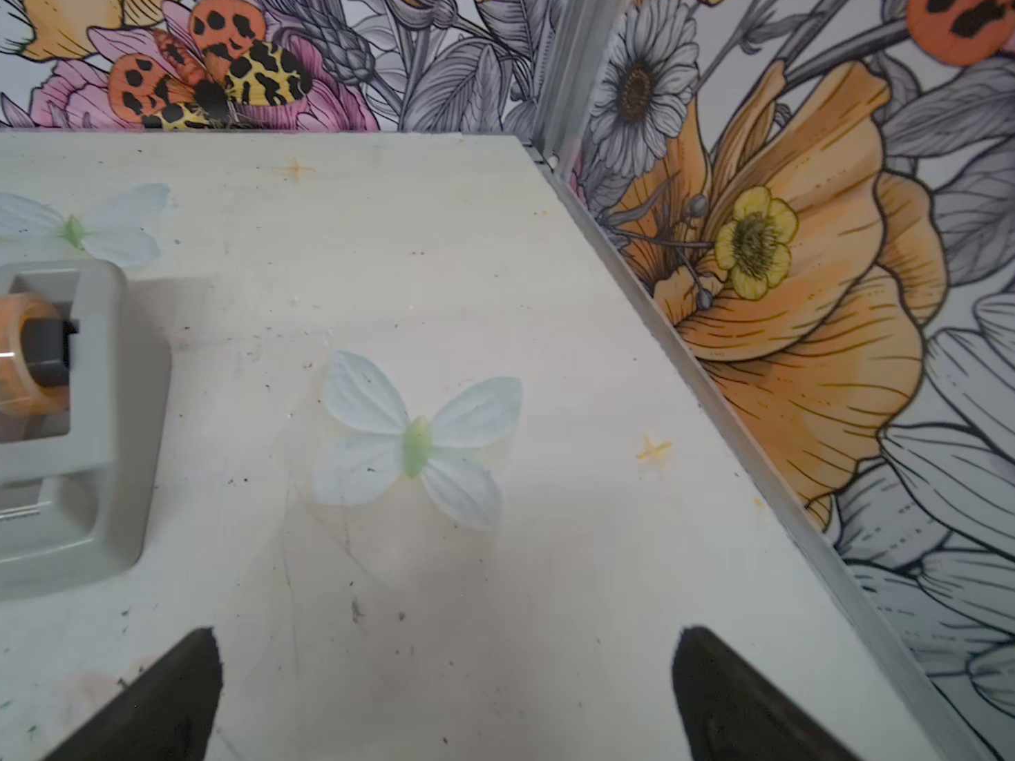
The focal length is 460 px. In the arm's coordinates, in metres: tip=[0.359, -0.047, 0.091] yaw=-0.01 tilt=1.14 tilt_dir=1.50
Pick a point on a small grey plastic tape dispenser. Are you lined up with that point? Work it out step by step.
Small grey plastic tape dispenser: pixel (34, 525)
Going straight down, the gripper lands at: (412, 708)
Gap right in the image ≈ -0.121 m
Gap up in the image ≈ 0.041 m
Image right, in the arm's axes = (cos(yaw), sin(yaw)) = (cos(-0.01), sin(-0.01)) = (1.000, -0.010)
Image up, in the arm's axes = (-sin(yaw), cos(yaw)) = (0.010, 1.000)
Move = gap right · image right + gap up · image up = -0.121 · (1.000, -0.010) + 0.041 · (0.010, 1.000) = (-0.121, 0.042) m
Goal = tip + move = (0.359, -0.047) + (-0.121, 0.042) = (0.238, -0.005) m
Distance to move = √((-0.121)² + 0.042²) = 0.128 m
Lined up (within 0.02 m)? 0.128 ≥ 0.02, so no
